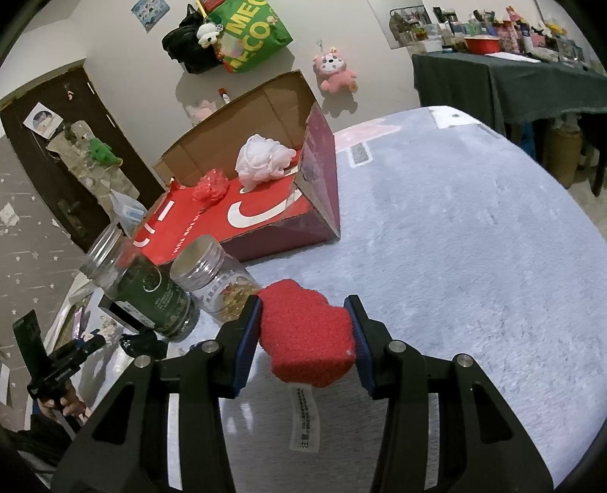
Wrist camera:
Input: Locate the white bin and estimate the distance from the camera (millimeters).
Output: no white bin visible
Input: Quick one: depth of the smaller jar? (in millimeters) Number only.
Output: 139
